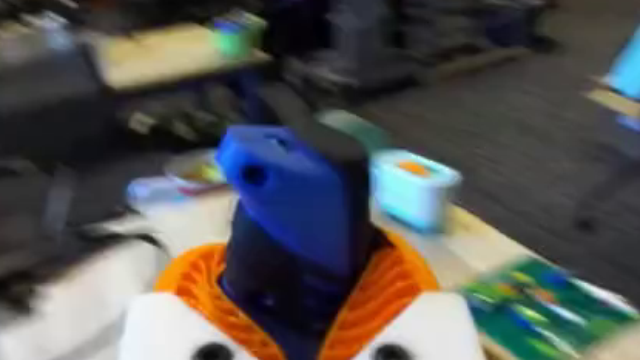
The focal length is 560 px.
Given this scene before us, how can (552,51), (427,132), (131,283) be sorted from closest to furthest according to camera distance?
(131,283), (427,132), (552,51)

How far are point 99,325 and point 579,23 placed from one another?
5593 mm

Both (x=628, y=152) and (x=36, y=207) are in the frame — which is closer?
(x=36, y=207)

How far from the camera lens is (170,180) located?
1032 millimetres

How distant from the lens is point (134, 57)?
7.827 feet

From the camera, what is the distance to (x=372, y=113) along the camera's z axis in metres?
3.573

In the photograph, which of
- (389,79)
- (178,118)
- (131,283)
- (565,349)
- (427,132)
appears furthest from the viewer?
(389,79)

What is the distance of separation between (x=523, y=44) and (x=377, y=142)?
391.8 cm

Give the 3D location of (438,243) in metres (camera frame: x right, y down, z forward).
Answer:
(0.178, 0.096, 0.857)

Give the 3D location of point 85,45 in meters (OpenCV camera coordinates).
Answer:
(-0.850, -0.486, 2.022)

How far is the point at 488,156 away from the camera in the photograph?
2953mm

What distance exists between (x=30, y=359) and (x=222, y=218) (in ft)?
1.160

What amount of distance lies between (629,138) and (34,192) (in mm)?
2901

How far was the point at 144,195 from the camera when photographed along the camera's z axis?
0.985 m

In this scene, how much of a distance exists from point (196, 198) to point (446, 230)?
42.5 centimetres

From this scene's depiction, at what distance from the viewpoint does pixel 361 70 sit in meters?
3.964

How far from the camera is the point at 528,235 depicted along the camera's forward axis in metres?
2.284

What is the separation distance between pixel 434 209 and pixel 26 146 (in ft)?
4.863

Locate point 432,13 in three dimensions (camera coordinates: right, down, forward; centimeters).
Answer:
(80.3, -119.4, 412.1)

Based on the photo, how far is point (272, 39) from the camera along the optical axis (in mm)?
4133

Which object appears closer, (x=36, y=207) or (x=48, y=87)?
(x=36, y=207)

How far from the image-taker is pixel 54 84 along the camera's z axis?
190.9 cm
